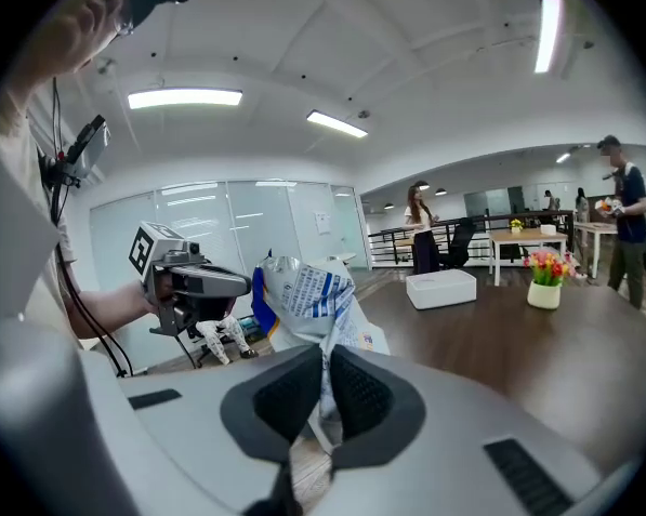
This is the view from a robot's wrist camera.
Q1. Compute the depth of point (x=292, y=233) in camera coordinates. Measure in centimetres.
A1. That's 322.6 centimetres.

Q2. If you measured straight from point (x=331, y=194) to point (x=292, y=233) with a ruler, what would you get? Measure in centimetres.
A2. ~156.2 centimetres

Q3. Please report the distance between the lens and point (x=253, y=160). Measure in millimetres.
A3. Somewhere near 2760 millimetres.

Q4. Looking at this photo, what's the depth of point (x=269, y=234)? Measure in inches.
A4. It's roughly 115.3 inches from the lens.

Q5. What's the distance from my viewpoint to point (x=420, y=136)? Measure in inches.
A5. Roughly 113.8 inches.

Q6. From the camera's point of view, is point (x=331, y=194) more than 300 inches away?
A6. no

